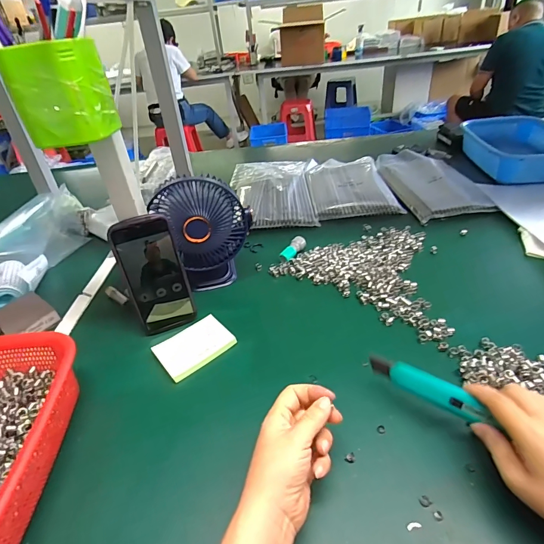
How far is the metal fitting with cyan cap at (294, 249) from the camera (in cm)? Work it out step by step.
Endpoints: (304, 237), (284, 260)
Actual size ≈ 5.4 cm
Size in the image = √((304 - 284)² + (260 - 237)²) = 30 px
Focal length ≈ 360 px
Distance from the camera = focal length × actual size / size in the image = 360 × 5.4 / 30 = 64.8 cm
